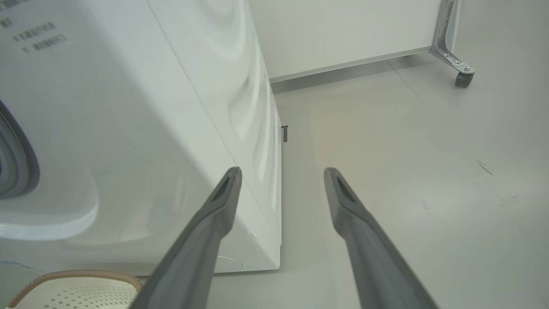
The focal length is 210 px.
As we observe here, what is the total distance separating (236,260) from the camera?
0.33 metres

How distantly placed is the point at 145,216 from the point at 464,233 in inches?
19.30

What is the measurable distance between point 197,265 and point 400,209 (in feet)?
1.50

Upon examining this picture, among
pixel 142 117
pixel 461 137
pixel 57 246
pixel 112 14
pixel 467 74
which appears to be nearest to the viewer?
pixel 112 14

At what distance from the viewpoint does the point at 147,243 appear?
10.00 inches

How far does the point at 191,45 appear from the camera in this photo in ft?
0.59

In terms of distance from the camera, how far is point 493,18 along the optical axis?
3.266 ft

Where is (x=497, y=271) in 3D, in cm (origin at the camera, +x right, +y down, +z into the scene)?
(34.7, 15.9, 30.5)

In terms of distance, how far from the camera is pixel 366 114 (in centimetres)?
66.8

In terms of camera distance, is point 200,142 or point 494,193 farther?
point 494,193

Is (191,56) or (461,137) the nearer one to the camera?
(191,56)

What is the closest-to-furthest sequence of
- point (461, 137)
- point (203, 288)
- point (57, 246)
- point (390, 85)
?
point (203, 288)
point (57, 246)
point (461, 137)
point (390, 85)

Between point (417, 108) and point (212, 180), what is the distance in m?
0.69

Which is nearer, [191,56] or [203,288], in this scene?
[203,288]

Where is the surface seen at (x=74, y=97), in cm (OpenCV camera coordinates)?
(-11.5, -4.2, 12.1)

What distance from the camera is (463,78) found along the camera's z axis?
25.26 inches

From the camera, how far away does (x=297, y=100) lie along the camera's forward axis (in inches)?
33.11

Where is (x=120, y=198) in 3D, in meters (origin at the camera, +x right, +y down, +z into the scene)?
(-0.135, 0.026, 0.188)

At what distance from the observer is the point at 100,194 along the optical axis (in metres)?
0.18

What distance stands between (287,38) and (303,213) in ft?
1.92

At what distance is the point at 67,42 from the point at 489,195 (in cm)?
61.0

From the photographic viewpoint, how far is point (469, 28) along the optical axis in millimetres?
970

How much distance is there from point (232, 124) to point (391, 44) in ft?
2.51
